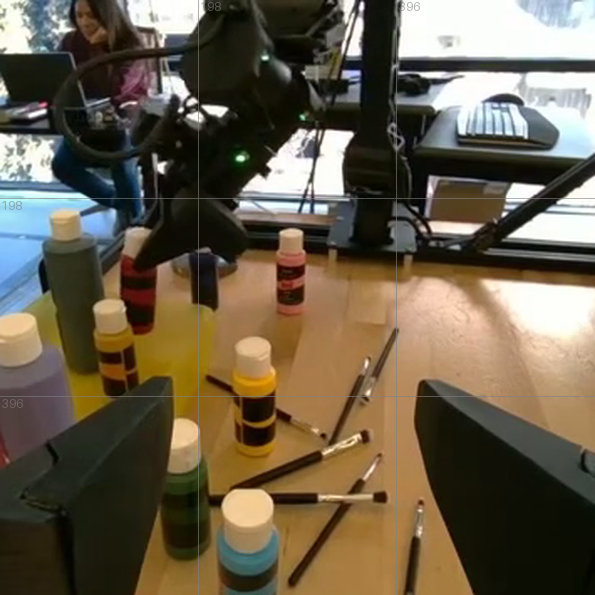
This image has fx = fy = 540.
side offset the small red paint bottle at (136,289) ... 11 cm left
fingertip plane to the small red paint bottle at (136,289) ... 39 cm
